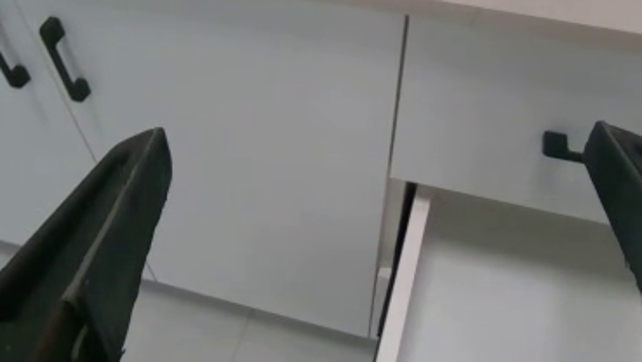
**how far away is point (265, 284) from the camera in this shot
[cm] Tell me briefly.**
The camera sees point (265, 284) at a depth of 90.8 cm.

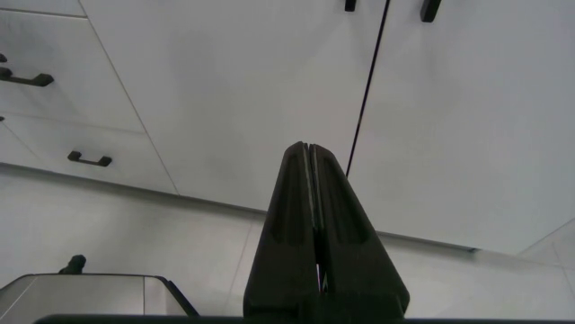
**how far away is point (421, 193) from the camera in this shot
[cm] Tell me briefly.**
The camera sees point (421, 193) at a depth of 56.6 cm.

